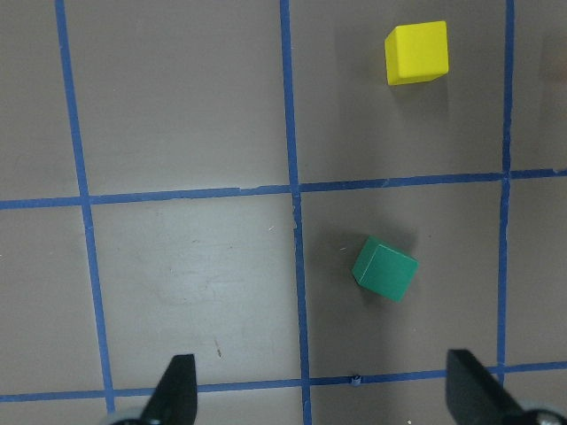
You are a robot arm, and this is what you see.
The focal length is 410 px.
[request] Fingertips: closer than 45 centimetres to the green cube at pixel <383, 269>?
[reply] Yep
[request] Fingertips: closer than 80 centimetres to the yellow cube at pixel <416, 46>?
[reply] Yep
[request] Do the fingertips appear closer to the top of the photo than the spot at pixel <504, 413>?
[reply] Yep
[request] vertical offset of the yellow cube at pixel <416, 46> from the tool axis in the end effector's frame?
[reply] Up: 19.6 centimetres
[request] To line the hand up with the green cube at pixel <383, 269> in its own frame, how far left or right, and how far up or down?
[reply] Right: 9.0 centimetres, down: 3.0 centimetres
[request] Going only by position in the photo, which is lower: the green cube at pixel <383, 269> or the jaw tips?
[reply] The jaw tips
